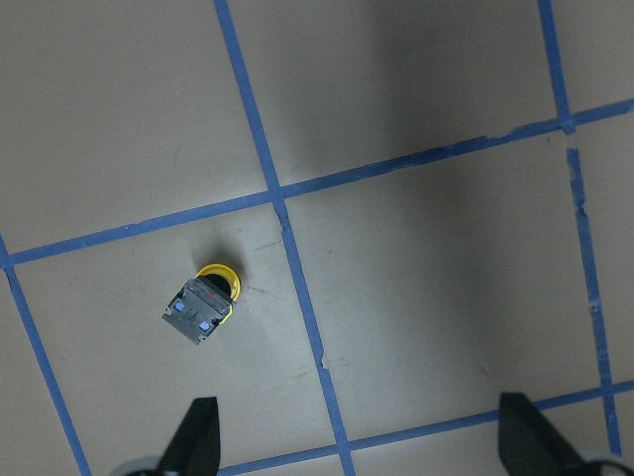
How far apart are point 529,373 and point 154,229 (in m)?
0.349

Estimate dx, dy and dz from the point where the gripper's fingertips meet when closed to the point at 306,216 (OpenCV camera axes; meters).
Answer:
(-0.023, -0.077, 0.222)

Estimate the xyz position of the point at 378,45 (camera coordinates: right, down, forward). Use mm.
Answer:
(46, -151, 356)

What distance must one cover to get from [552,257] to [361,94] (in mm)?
209

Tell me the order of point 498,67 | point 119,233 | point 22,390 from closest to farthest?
1. point 498,67
2. point 119,233
3. point 22,390

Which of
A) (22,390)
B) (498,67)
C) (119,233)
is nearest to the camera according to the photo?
(498,67)

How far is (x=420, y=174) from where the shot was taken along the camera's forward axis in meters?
0.374

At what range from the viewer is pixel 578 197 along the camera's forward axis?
376mm

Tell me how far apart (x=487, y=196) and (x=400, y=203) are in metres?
0.071

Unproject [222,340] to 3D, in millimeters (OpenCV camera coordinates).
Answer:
(-86, 89, 404)

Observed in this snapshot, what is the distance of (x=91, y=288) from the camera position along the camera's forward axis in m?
0.396

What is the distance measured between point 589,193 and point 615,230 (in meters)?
0.039

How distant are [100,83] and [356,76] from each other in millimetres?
203

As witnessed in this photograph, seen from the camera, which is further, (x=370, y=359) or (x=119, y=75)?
(x=370, y=359)

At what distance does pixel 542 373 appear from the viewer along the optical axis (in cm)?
40.5

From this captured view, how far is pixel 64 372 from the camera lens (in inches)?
16.19

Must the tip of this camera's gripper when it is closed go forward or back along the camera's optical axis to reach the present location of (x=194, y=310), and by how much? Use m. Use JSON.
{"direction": "forward", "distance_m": 0.160}

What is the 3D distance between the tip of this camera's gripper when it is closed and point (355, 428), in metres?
0.283

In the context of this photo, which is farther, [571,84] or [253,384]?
[253,384]

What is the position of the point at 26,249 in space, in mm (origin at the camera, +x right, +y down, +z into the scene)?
(-250, 8, 390)

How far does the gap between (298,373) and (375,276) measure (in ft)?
0.366

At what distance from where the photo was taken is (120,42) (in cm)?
35.8

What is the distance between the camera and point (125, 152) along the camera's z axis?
37.4cm

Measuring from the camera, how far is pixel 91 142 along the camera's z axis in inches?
14.69

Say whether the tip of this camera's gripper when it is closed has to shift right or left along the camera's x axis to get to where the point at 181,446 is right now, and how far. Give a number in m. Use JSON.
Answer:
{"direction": "left", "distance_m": 0.047}

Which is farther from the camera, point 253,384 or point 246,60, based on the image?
point 253,384

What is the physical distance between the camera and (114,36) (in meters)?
0.358
